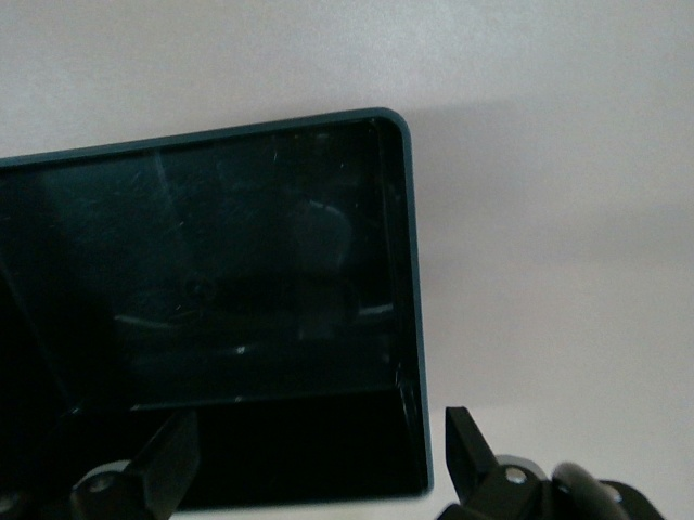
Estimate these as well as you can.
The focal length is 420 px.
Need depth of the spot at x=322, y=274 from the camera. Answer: Looks like 13.0 inches.
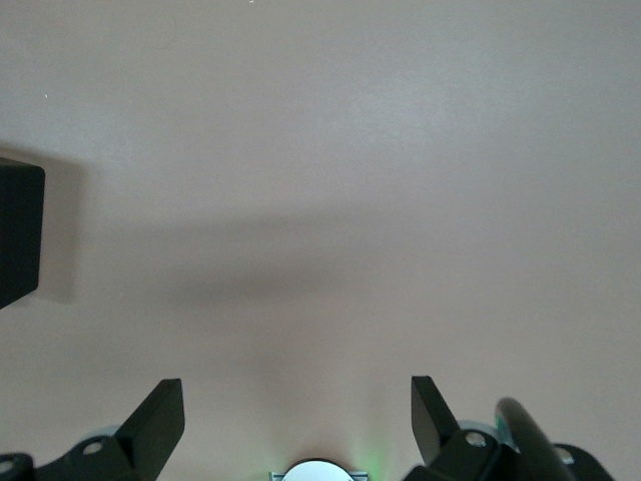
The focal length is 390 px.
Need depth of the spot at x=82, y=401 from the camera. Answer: Looks like 29.5 inches.
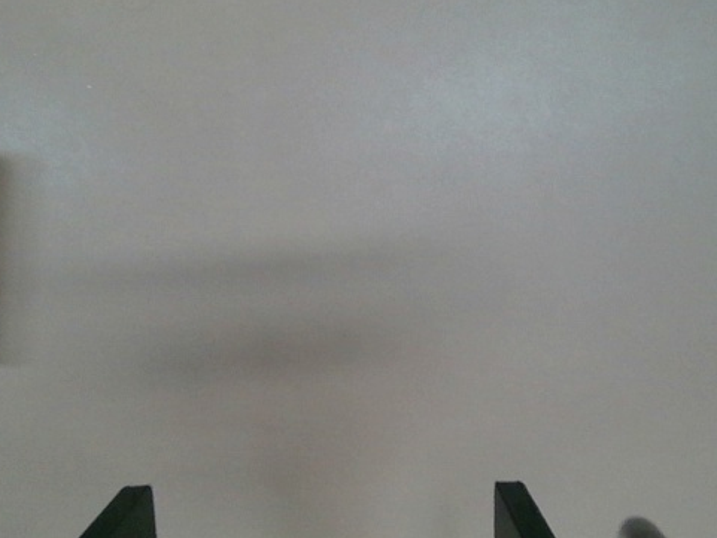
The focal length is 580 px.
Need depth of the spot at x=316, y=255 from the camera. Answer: Looks like 25.4 inches.
